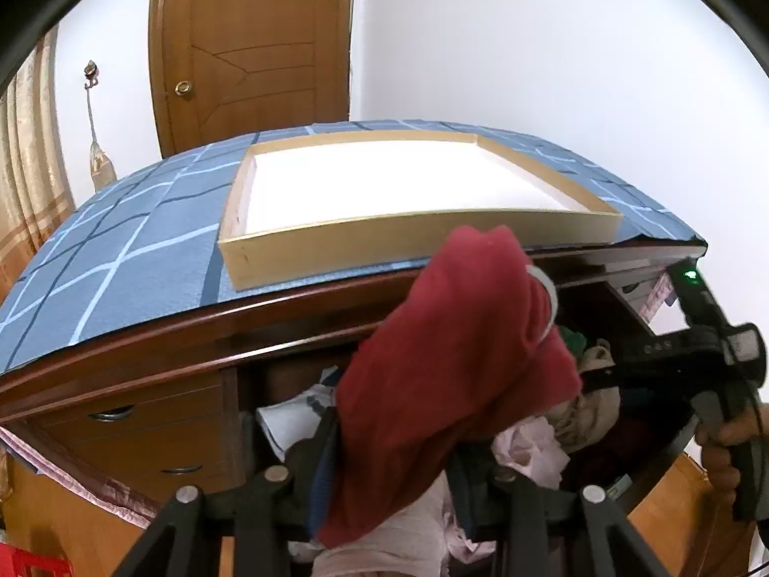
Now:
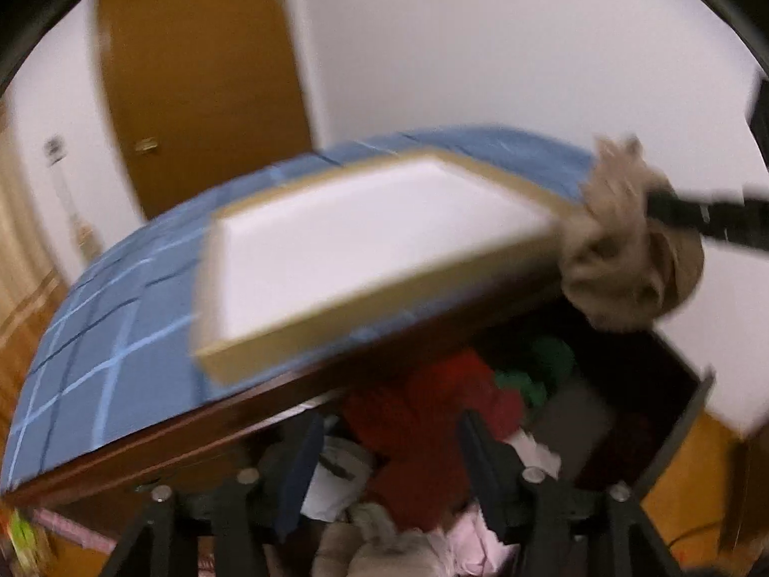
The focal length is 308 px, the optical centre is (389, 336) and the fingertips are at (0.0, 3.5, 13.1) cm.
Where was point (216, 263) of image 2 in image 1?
[241, 188]
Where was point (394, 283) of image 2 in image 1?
[437, 213]
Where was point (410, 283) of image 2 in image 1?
[452, 216]
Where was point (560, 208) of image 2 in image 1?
[591, 204]
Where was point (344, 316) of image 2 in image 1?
[384, 233]
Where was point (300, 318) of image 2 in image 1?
[344, 225]
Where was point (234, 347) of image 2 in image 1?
[263, 238]
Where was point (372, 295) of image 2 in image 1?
[415, 215]
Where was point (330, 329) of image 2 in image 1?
[367, 246]
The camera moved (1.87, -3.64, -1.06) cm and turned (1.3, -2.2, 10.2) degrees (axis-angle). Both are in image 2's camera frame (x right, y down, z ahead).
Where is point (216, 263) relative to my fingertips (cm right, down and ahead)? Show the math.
Match in image 1: (241, 188)
Lens distortion: too large to triangulate
Estimated depth: about 24.6 cm
Right of the camera: about -16.0 cm
Down from the camera: about -6.7 cm
Offset = (right, down, depth) - fingertips = (-16.0, -6.7, 24.6) - (0.0, 3.5, 13.1) = (-16.0, -10.2, 11.5) cm
Is that point where the fingertips would close? no
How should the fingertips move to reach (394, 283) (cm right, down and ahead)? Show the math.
Match in image 1: (437, 213)
Lens distortion: too large to triangulate
Estimated depth: about 16.2 cm
Right of the camera = (x - centre x) * depth / focal length = (394 - 389) * 16.2 / 308 = 0.3 cm
Down from the camera = (y - centre y) * depth / focal length = (283 - 336) * 16.2 / 308 = -2.8 cm
Offset = (right, down, depth) - fingertips = (0.3, -2.8, 16.2) - (0.0, 3.5, 13.1) = (0.3, -6.3, 3.1) cm
Is that point where the fingertips would close? no
